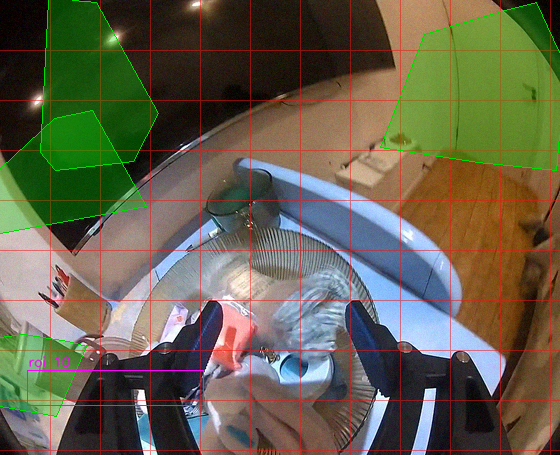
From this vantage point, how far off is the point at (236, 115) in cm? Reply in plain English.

Depth: 29.6 cm.

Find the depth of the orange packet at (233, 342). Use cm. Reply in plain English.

Roughly 14.8 cm.

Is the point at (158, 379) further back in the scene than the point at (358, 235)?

no

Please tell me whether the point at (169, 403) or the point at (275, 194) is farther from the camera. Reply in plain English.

The point at (275, 194) is the farther one.

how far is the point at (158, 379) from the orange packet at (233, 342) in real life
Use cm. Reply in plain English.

They're about 9.9 cm apart.

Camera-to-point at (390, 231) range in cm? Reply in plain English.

The point at (390, 231) sits about 19.7 cm away.

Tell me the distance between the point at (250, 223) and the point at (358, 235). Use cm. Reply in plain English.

Looks like 13.6 cm.

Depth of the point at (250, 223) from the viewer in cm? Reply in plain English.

It's about 27.6 cm away.

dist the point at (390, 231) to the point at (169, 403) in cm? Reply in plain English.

Around 21.5 cm, point to point.

